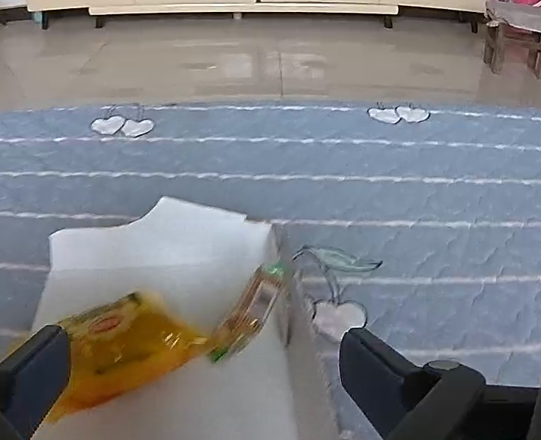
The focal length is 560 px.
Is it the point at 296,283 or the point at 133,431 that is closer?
the point at 133,431

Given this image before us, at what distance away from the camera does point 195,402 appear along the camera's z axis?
0.260 metres

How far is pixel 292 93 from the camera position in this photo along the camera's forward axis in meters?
1.802

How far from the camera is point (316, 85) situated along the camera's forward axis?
1.842 metres

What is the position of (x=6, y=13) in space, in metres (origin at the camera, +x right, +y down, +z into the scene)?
(-1.317, -1.052, 2.462)

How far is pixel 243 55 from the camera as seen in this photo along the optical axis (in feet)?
6.784

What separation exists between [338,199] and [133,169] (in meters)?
0.163

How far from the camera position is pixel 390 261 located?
34.7 cm

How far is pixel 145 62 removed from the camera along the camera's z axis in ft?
6.585

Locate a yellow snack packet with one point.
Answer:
[124,335]

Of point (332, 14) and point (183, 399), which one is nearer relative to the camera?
point (183, 399)

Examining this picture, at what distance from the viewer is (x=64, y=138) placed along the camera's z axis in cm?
47.6

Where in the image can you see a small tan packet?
(254, 300)

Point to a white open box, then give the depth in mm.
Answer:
(205, 387), 268 mm

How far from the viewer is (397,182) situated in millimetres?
420

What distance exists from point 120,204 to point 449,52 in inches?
81.27

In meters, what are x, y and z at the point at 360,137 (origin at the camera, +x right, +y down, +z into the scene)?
(0.079, -0.071, 0.477)

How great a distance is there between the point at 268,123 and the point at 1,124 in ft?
0.863

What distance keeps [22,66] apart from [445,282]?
82.43 inches

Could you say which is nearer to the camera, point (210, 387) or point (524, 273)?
point (210, 387)
